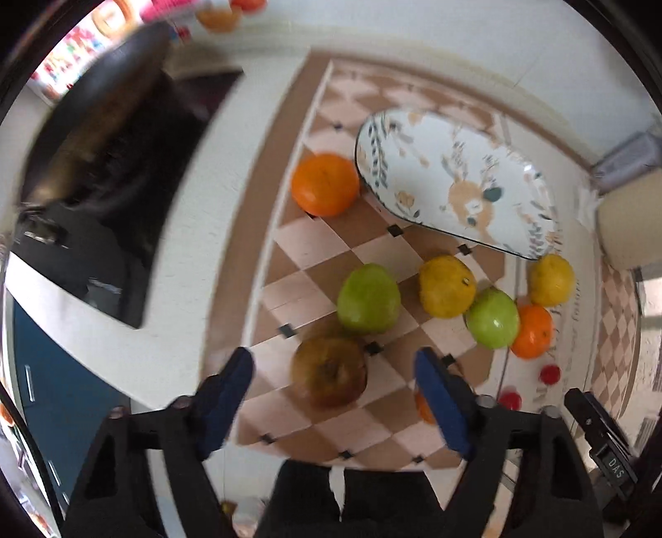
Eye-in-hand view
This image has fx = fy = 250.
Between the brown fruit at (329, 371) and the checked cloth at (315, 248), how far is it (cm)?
11.8cm

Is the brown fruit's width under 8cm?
yes

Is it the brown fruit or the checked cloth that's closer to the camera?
the brown fruit

